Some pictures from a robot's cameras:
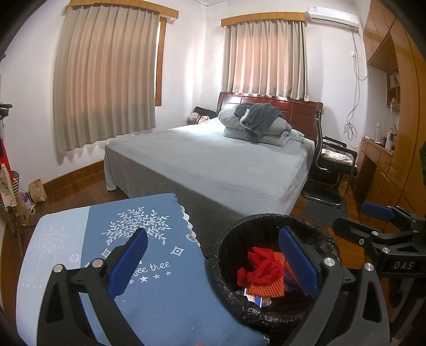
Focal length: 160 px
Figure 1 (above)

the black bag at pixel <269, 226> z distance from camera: 46cm
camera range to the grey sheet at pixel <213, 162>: 100cm
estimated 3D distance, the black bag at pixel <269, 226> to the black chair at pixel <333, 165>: 133cm
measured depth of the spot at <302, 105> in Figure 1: 190cm
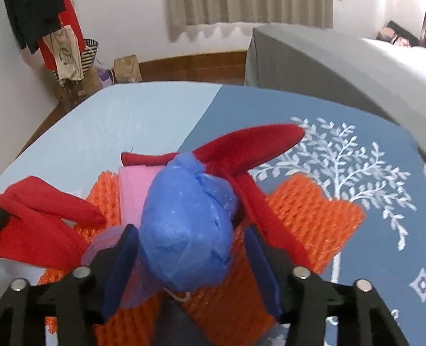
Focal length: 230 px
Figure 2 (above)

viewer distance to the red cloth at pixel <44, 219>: 12cm
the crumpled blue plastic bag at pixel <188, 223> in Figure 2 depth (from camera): 9cm
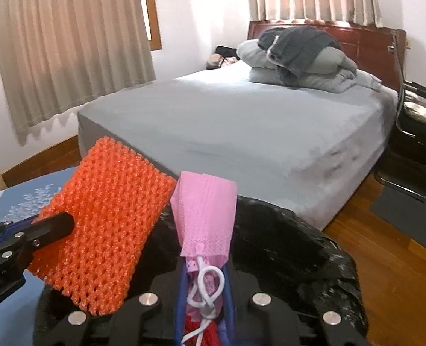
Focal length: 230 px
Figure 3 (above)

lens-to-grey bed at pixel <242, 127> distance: 69cm
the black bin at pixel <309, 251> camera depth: 23cm
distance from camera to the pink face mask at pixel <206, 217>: 12cm
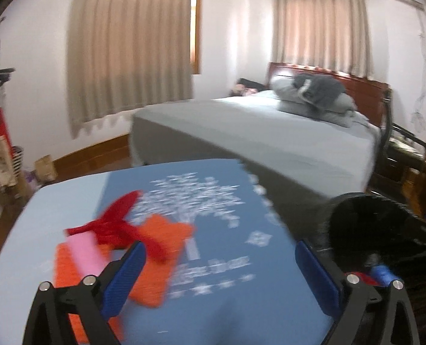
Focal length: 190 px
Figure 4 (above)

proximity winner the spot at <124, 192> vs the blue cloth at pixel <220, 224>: The blue cloth at pixel <220, 224>
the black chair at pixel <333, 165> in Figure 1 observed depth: 128cm
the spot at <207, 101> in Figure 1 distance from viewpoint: 292cm
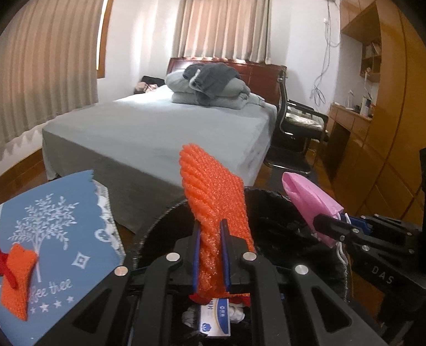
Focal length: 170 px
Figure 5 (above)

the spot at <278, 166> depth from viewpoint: 152cm
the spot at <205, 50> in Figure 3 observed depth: 269cm
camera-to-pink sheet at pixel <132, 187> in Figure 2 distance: 16cm
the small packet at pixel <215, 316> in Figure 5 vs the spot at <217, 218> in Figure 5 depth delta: 10cm
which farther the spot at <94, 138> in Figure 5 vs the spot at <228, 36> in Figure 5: The spot at <228, 36> in Figure 5
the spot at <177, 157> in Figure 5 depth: 54cm
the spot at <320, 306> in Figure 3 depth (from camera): 17cm
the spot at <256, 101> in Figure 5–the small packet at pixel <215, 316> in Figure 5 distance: 196cm
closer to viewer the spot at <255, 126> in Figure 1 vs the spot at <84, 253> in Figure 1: The spot at <84, 253> in Figure 1
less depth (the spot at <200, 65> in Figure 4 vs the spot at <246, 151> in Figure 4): The spot at <246, 151> in Figure 4
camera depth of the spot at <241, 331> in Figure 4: 13cm
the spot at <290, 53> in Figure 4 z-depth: 208cm
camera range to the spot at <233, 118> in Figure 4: 109cm
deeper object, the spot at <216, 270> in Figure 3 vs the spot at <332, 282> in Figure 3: The spot at <332, 282> in Figure 3
